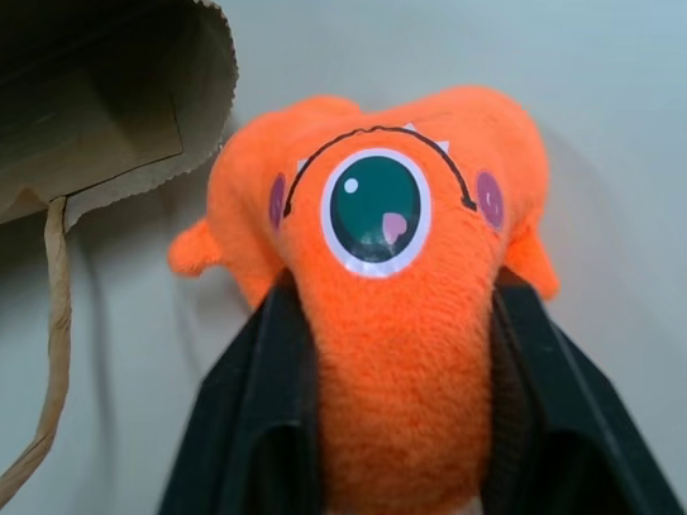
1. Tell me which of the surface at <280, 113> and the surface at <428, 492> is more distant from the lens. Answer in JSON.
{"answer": "surface at <280, 113>"}
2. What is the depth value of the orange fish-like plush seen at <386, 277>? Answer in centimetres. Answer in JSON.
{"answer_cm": 7.1}
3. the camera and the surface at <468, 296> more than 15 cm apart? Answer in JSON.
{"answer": false}
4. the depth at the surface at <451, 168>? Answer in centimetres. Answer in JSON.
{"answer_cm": 8.2}
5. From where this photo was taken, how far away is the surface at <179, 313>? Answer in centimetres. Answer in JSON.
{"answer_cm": 15.2}
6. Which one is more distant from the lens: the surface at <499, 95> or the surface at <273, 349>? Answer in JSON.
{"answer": "surface at <499, 95>"}
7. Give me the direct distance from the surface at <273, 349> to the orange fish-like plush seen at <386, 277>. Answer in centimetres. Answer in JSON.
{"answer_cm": 1.9}
